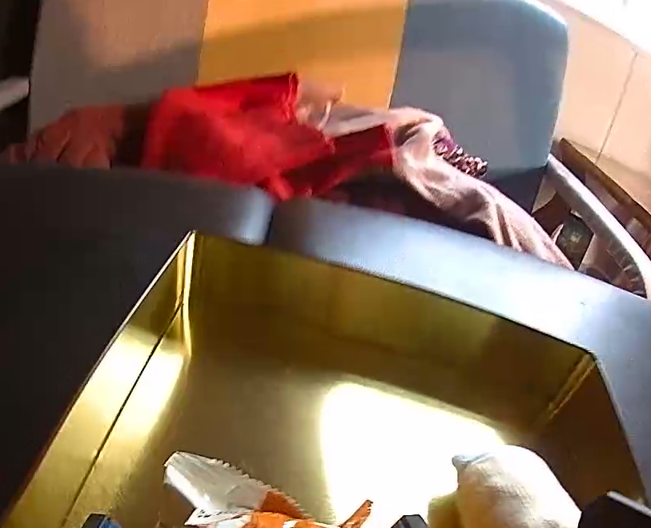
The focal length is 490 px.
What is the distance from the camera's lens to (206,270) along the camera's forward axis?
0.952 feet

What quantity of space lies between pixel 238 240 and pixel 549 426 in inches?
9.17

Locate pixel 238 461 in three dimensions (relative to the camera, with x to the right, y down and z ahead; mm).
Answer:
(-41, 94, 220)

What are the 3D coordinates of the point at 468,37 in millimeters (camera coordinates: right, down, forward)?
(298, -478, 909)

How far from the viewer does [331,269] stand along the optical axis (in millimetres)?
287

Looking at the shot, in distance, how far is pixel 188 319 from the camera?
29.1 centimetres

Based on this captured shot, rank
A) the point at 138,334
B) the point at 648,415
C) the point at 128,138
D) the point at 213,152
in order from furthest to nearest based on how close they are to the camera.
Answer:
1. the point at 128,138
2. the point at 213,152
3. the point at 648,415
4. the point at 138,334

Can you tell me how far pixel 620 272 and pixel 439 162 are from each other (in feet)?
1.162

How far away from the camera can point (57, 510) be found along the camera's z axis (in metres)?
0.152

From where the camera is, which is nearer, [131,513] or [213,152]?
[131,513]

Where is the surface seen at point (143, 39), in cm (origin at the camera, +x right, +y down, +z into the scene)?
(-33.5, -47.2, 87.4)

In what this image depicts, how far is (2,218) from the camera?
374mm

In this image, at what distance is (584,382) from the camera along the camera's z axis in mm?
284

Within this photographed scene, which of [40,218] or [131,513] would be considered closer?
[131,513]

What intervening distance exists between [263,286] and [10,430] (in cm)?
16.6

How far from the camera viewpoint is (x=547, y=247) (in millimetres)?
635

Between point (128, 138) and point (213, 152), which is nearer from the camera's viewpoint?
point (213, 152)

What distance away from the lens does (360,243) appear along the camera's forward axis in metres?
0.439

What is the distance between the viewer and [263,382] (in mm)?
268

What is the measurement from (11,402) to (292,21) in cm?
87.2

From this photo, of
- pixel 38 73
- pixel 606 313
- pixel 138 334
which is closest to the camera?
pixel 138 334

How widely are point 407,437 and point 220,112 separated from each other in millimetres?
629

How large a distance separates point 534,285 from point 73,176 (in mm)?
475
